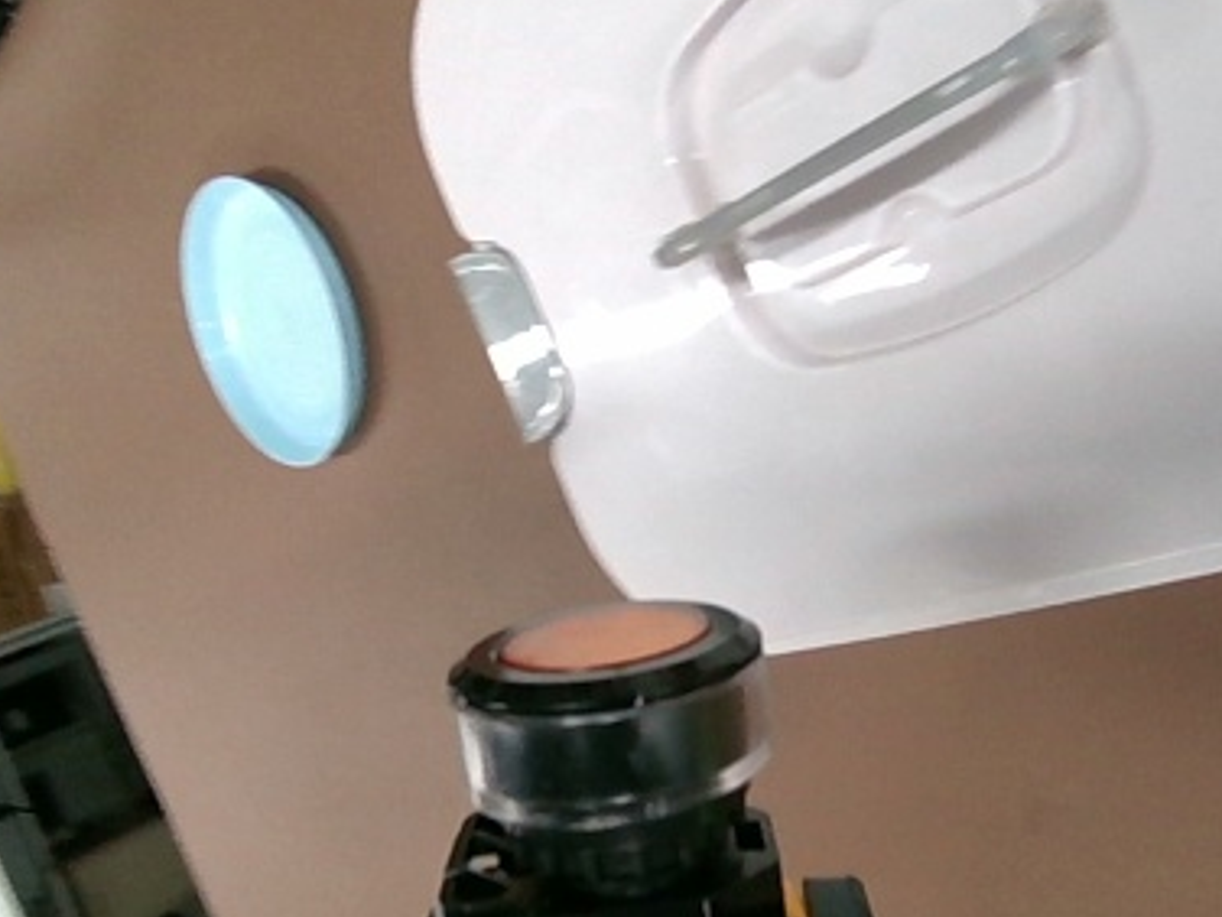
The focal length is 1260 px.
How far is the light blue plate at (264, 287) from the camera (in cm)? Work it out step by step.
Physical span ~ 18.4 cm
Edge pixels: (225, 176), (319, 460)
Apparent span = sqrt((319 - 225)**2 + (460 - 176)**2) = 299 px
Depth = focal length * physical span / apparent span = 1260 * 18.4 / 299 = 77.5 cm
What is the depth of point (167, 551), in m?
1.054
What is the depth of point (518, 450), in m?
0.686
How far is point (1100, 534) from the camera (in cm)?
29.1
